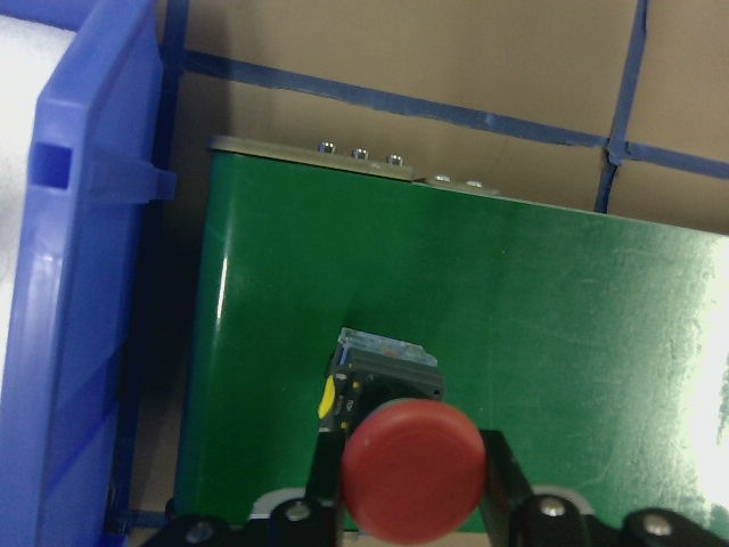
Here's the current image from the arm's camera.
I want to know how far pixel <222, 146> is from the camera.
a. 4.2in b. 7.9in
b
I want to know how far pixel <441, 239> is from the camera.
a. 8.5in b. 33.2in c. 65.5in d. 16.8in
a
I want to know how far pixel <35, 56> is from the camera.
a. 5.8in b. 8.8in c. 13.4in
b
I want to know how far pixel <611, 220> is from the camera.
a. 13.9in b. 3.8in c. 9.0in d. 5.9in
c
I want to know how far pixel <22, 235> is from the camera.
a. 2.5in b. 23.6in c. 5.2in d. 11.1in
c
I want to know how far pixel <115, 73> is from the camera.
a. 5.7in b. 3.1in
a
